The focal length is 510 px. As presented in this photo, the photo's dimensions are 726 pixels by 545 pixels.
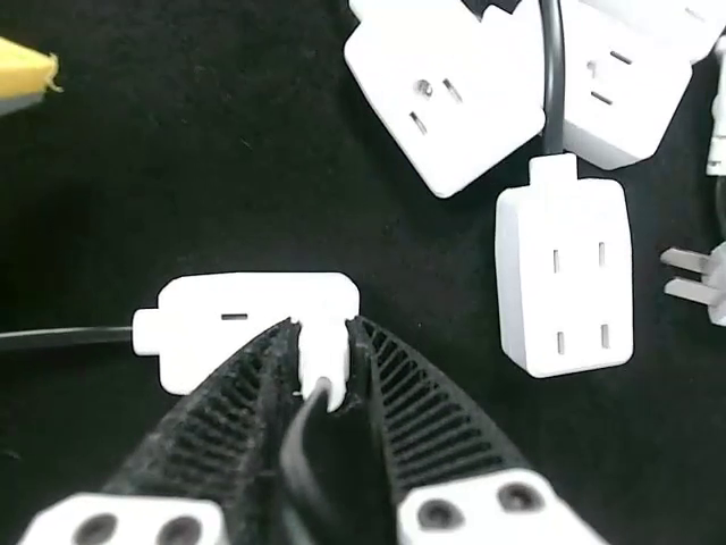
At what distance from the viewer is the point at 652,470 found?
0.152 m

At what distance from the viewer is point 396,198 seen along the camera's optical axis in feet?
0.465

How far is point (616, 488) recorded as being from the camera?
0.152 meters

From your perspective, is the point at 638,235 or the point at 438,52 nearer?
the point at 438,52

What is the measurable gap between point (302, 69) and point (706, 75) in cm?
11.5

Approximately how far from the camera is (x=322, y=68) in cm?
13.9

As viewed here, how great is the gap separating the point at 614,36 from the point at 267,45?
0.088 m

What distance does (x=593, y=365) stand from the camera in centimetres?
13.2

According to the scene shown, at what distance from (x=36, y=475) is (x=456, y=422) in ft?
0.378

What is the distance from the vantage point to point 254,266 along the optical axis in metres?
0.139

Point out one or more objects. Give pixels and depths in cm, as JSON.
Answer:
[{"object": "white outlet block", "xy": [245, 305], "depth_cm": 12.9}, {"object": "taller white block", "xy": [563, 285], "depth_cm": 12.9}, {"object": "small white plug", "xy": [323, 361], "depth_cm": 12.3}]

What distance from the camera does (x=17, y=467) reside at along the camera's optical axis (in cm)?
13.7

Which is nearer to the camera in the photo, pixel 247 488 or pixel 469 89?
pixel 247 488

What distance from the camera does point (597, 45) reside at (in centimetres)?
12.7

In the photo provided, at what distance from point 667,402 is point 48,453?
174mm

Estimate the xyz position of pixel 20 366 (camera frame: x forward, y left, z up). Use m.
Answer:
(0.135, 0.088, -0.027)

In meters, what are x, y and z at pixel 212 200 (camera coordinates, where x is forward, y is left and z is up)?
(0.138, 0.038, 0.017)

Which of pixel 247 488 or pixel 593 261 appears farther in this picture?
pixel 593 261
